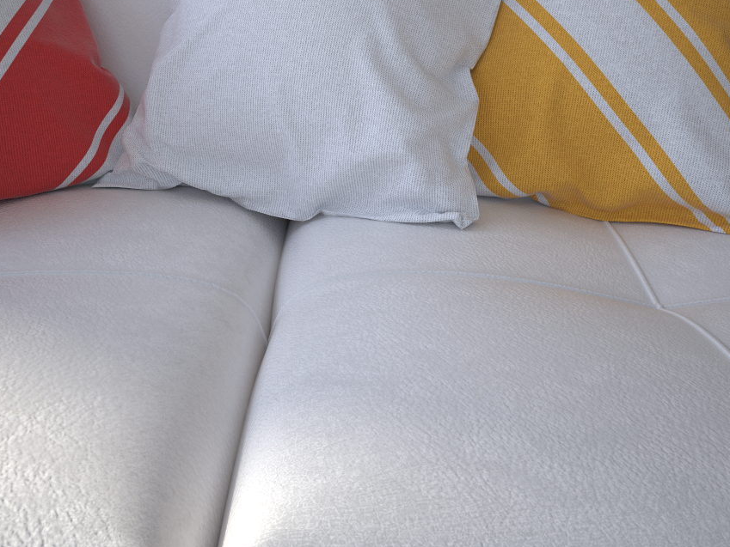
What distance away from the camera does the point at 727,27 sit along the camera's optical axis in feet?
3.01

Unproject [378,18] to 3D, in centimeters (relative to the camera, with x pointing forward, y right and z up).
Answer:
(91, 2, 31)

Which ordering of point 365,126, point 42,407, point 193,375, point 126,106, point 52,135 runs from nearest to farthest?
point 42,407
point 193,375
point 365,126
point 52,135
point 126,106

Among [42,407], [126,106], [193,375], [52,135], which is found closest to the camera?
[42,407]

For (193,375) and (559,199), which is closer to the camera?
(193,375)

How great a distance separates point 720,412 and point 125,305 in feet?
1.69

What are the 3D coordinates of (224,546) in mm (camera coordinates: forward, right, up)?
(483, -89, -173)

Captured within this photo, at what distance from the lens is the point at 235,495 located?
536mm

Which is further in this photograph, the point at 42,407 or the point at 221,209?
the point at 221,209

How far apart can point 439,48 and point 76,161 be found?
50 cm

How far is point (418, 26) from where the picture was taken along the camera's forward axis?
0.93 m

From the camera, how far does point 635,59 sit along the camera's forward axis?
92 cm

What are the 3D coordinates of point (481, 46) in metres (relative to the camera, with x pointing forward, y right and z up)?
(0.98, 0.15, 0.29)

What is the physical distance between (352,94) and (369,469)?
1.75 feet

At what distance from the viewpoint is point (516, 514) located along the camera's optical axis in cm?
47

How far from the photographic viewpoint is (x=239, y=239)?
0.93 m

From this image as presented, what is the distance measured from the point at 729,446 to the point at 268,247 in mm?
597

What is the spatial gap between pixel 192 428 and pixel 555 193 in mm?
586

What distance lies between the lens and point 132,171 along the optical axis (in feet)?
3.35

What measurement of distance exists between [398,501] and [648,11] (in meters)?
0.71

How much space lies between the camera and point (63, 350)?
616mm

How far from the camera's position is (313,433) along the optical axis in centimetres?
54

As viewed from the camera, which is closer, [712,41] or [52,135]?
[712,41]
